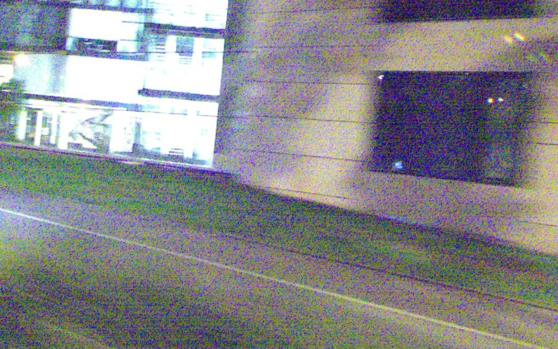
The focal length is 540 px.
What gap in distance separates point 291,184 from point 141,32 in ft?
58.7

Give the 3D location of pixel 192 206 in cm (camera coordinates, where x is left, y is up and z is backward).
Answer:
(152, -55, -938)

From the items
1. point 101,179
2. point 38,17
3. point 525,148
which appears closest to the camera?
point 101,179

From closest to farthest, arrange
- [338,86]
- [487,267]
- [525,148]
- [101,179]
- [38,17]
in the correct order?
1. [487,267]
2. [101,179]
3. [525,148]
4. [338,86]
5. [38,17]

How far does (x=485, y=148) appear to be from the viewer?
39.7ft

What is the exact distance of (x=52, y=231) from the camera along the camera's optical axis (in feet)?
23.4

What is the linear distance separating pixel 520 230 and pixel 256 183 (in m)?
5.80

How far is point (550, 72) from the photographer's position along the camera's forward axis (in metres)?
11.5

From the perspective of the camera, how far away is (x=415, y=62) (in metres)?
12.5

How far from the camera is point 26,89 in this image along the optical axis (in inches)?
1517

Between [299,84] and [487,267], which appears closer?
[487,267]

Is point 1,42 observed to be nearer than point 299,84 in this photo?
No

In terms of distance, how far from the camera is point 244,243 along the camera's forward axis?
8098mm

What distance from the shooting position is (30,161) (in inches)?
466

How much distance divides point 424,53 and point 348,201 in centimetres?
355

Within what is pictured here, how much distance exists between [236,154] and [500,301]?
8.95m

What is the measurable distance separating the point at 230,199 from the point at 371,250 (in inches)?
120

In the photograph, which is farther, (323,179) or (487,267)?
(323,179)

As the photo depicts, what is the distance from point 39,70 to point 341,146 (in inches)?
1293

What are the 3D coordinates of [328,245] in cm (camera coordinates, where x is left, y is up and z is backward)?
(-69, -100, -827)

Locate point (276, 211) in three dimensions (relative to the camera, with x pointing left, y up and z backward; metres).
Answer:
(0.07, -0.61, -9.40)

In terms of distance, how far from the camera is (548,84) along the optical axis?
1156 cm

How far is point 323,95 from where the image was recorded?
1330cm
